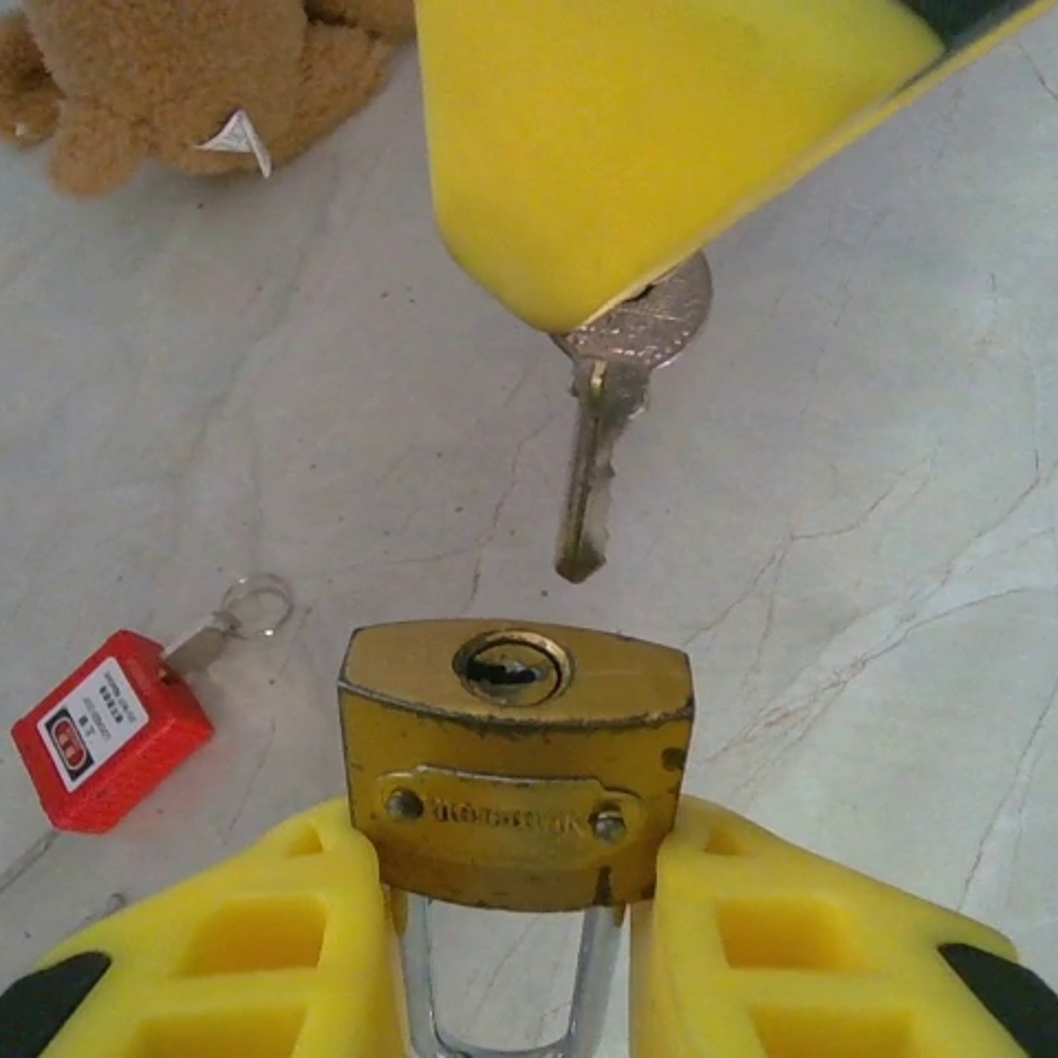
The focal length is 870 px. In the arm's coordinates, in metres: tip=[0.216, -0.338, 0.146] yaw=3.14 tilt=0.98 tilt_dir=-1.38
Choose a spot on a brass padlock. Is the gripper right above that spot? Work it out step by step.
Brass padlock: at (516, 761)
Spot straight below the gripper: (519, 859)
Offset right in the image ≈ 0.007 m
Offset up in the image ≈ 0.004 m
Image right, in the arm's axes = (cos(yaw), sin(yaw)) = (cos(3.14), sin(3.14)) = (-1.000, 0.002)
Image up, in the arm's axes = (-sin(yaw), cos(yaw)) = (-0.002, -1.000)
Move = offset right * image right + offset up * image up = 0.007 * (-1.000, 0.002) + 0.004 * (-0.002, -1.000) = (-0.007, -0.004) m
New position = tip + move = (0.216, -0.338) + (-0.007, -0.004) = (0.209, -0.342) m
Length of the move = sqrt((-0.007)^2 + (-0.004)^2) = 0.008 m
Lined up (within 0.02 m)? 0.008 < 0.02, so yes
